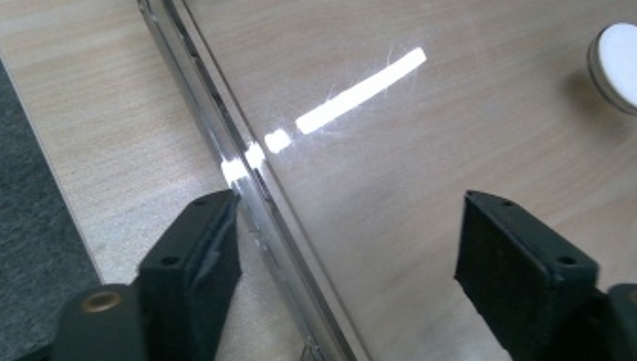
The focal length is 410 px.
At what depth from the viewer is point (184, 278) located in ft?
0.202

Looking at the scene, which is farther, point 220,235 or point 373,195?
point 373,195

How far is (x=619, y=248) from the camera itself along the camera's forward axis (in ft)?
0.450

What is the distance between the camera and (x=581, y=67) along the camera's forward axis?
0.170 m

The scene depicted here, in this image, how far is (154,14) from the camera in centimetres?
12.6

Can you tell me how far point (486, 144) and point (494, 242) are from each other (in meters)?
0.070

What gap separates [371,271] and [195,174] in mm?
54

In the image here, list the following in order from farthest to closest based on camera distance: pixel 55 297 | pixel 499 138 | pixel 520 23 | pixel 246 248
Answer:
pixel 55 297
pixel 520 23
pixel 499 138
pixel 246 248

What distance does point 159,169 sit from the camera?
10.8 centimetres

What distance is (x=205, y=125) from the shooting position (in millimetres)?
116

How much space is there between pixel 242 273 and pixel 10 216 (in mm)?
769

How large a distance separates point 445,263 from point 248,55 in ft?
0.284

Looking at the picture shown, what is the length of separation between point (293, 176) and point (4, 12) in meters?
0.095

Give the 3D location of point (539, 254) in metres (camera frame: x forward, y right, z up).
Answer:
(0.067, 0.036, -0.012)

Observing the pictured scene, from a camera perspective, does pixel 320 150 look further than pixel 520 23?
No

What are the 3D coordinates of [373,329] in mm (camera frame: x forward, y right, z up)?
(105, 14, -39)

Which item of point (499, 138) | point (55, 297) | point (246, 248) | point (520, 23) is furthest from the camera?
point (55, 297)

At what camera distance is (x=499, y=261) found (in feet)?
0.251

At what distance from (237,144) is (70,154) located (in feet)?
0.140

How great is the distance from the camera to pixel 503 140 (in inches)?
5.61

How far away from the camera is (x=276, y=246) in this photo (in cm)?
10.7

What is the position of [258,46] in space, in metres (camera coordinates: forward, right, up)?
(0.131, -0.019, 0.043)

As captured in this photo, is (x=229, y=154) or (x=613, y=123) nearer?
(x=229, y=154)
